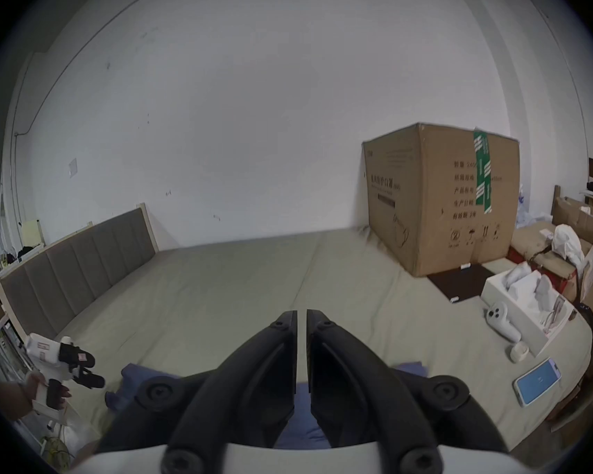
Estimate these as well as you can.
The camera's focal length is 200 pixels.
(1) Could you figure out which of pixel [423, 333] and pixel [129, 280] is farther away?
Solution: Pixel [129, 280].
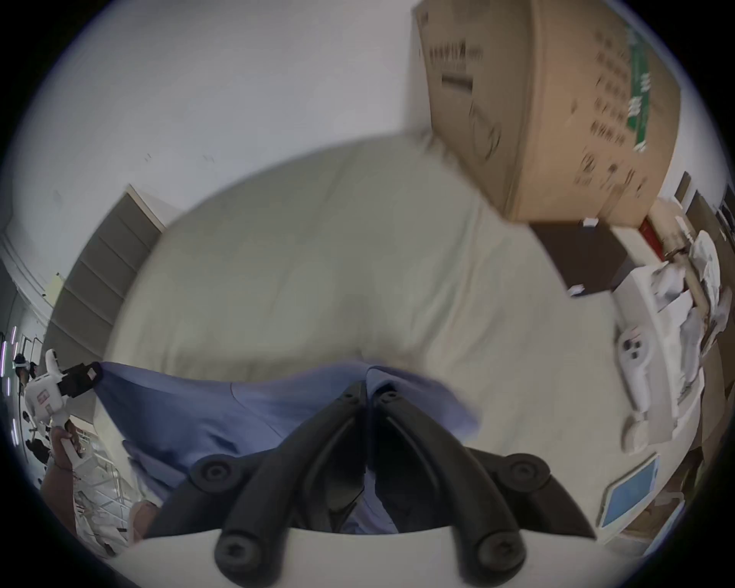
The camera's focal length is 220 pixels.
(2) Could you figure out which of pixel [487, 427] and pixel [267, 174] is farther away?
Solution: Pixel [267, 174].
